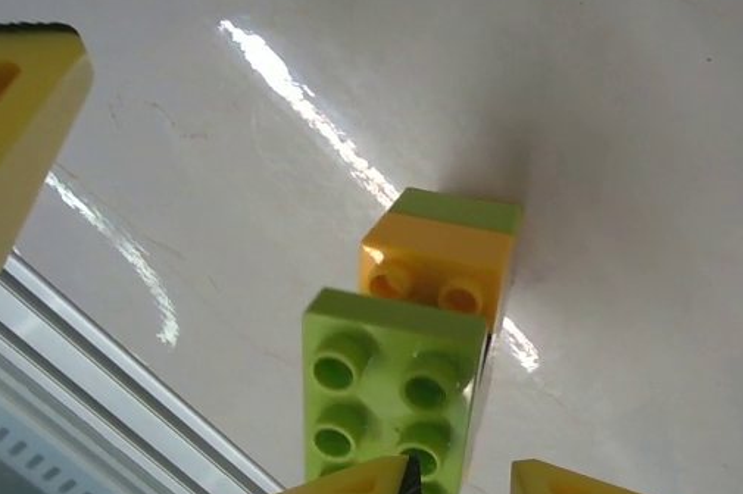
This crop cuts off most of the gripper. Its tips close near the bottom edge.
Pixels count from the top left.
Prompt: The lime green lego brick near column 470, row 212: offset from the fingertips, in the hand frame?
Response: right 1 mm / up 20 mm / forward 70 mm

